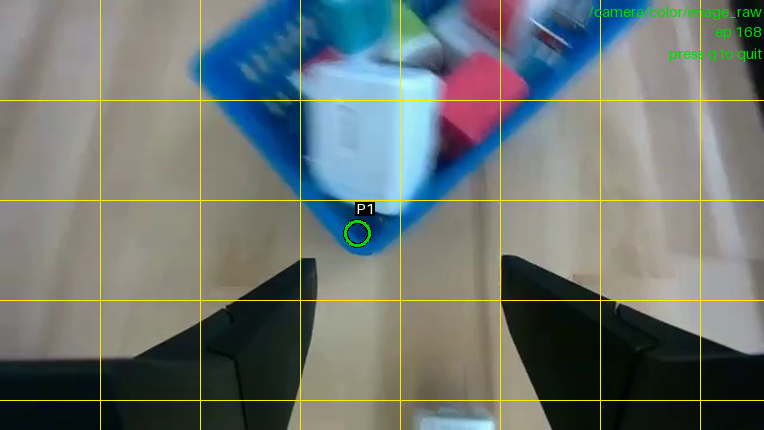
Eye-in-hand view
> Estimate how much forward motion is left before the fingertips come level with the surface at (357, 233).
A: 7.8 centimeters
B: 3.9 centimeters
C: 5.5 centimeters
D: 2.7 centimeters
D
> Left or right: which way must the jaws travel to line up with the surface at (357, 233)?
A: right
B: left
B
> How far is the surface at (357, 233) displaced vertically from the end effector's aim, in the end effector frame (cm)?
Up: 0.2 centimeters.
